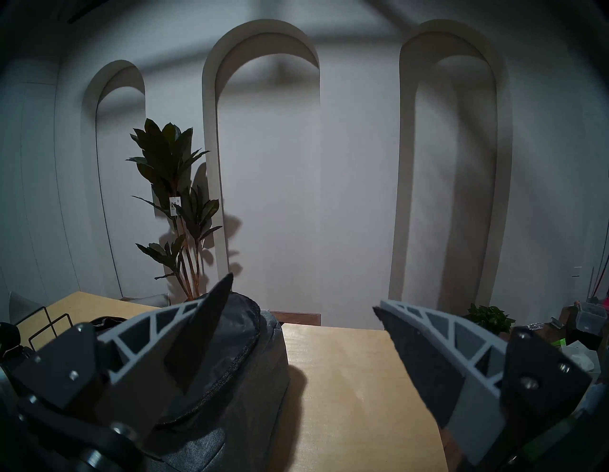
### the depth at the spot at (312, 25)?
It's roughly 49.8 inches from the lens.

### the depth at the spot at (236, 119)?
It's roughly 65.3 inches from the lens.

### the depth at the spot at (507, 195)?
It's roughly 53.4 inches from the lens.

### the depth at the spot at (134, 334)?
It's roughly 2.9 inches from the lens.

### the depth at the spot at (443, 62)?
It's roughly 53.8 inches from the lens.

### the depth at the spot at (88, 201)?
It's roughly 71.3 inches from the lens.

